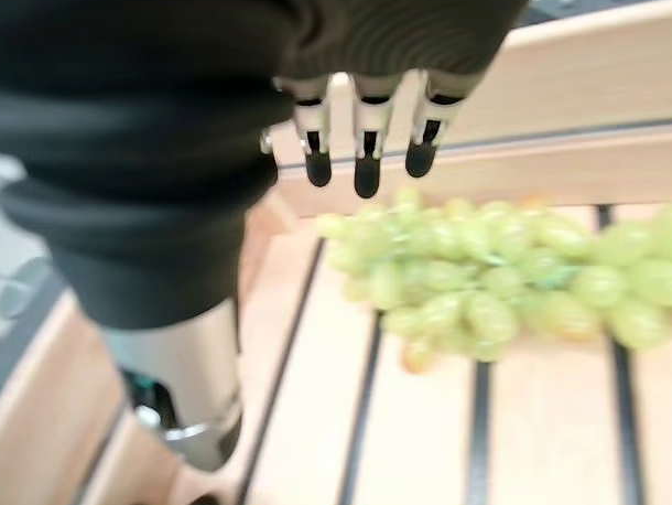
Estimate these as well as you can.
The photo places pixel (76, 162) at a depth of 45 mm.
The photo places pixel (365, 27) at a depth of 62 mm.
The depth at pixel (127, 321) is 61 mm.
Looking through the camera, pixel (215, 322) is about 70 mm away.
Pixel (292, 71) lies at roughly 72 mm from the camera.
